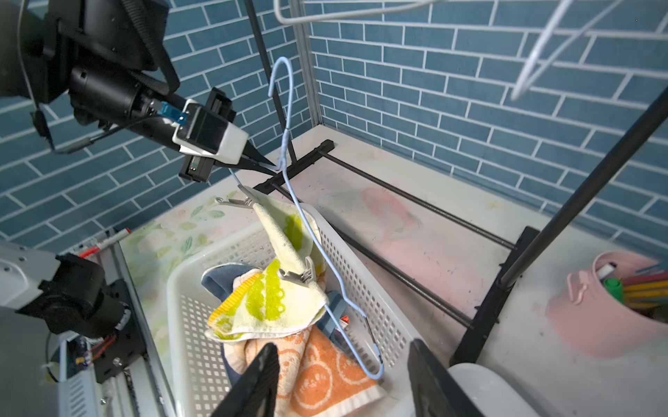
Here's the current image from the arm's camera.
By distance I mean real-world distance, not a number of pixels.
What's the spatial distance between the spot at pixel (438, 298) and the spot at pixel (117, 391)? 547 mm.
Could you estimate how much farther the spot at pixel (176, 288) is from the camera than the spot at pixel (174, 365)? 79 mm.
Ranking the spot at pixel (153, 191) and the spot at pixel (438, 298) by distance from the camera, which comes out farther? The spot at pixel (153, 191).
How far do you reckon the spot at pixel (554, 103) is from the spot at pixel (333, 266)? 493 mm.
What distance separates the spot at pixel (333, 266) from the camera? 364 mm.
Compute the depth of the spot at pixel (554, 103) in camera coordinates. 433 mm.
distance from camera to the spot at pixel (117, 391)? 374 mm.
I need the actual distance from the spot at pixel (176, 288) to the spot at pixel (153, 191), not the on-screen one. 436 mm.
